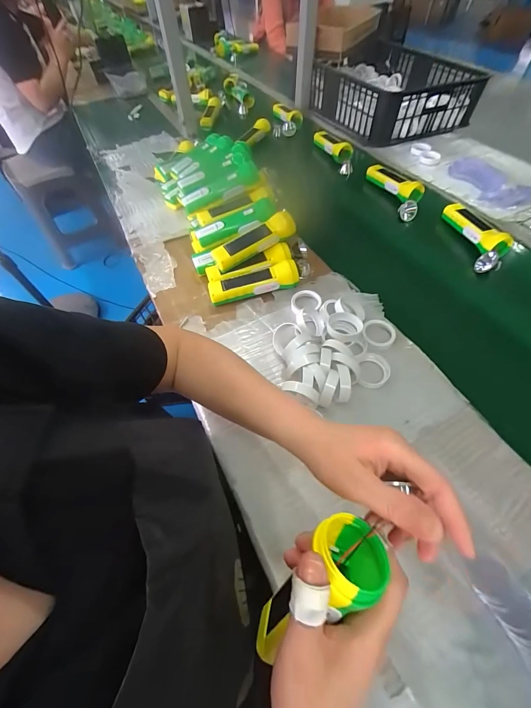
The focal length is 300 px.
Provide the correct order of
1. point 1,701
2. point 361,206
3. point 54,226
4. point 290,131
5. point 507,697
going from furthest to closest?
point 54,226, point 290,131, point 361,206, point 507,697, point 1,701

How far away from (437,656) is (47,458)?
38.2cm

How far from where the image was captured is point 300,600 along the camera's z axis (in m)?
0.190

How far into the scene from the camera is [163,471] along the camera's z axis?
22.5cm

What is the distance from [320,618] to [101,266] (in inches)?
79.60

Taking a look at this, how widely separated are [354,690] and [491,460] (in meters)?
0.305

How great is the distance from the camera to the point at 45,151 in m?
1.446

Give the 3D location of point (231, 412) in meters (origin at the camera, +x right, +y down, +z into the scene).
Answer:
(-0.036, 0.060, 0.322)

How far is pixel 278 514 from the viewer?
0.357m

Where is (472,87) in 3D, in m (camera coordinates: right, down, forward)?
(0.630, -0.815, 0.849)

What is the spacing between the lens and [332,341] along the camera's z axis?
16.86 inches

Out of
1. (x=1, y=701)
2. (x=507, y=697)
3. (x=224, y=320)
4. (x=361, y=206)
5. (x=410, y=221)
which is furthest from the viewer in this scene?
(x=361, y=206)

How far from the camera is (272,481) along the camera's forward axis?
1.236 feet

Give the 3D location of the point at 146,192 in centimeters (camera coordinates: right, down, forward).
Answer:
(-31.1, -42.6, 75.0)

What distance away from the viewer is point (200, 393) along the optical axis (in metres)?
0.338

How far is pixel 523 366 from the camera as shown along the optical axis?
47.9 cm

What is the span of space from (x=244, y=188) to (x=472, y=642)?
27.81 inches

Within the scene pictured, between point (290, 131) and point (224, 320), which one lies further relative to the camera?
point (290, 131)

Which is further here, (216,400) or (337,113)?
(337,113)

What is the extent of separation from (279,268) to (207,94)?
99.3cm

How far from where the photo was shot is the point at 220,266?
1.689ft

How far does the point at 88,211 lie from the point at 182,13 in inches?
48.84

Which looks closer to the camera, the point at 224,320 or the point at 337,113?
the point at 224,320
